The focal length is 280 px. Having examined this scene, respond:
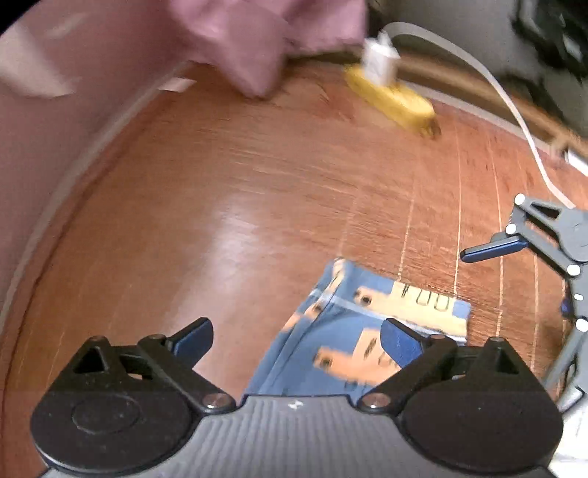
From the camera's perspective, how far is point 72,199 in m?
0.30

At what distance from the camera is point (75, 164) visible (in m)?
0.33

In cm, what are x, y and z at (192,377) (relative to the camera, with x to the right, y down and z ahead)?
(-2.9, 3.5, 6.8)

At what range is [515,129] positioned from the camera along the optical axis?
33.5cm

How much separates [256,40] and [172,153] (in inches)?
8.67

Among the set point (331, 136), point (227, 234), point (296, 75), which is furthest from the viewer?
point (296, 75)

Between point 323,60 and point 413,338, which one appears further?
point 323,60

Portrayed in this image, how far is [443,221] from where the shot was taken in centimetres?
26.6

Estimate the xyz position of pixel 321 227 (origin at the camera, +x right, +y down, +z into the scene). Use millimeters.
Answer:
(24, -28, 268)

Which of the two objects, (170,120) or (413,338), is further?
(170,120)

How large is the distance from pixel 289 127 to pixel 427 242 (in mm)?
228

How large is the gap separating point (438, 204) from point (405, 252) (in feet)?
0.27

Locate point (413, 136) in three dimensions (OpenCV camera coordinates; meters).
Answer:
(0.162, -0.165, 0.327)

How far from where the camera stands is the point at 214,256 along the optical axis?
25.8 cm

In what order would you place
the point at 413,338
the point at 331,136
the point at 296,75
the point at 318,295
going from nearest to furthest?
the point at 413,338
the point at 318,295
the point at 331,136
the point at 296,75

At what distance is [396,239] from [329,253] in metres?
0.07

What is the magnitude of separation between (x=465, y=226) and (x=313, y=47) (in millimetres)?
396

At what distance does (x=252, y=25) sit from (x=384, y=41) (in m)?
0.20

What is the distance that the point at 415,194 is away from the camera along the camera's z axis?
283 mm

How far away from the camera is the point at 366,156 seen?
310 millimetres

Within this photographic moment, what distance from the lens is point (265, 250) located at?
0.850 feet

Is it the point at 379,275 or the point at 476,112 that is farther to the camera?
the point at 476,112

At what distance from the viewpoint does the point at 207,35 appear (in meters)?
0.28
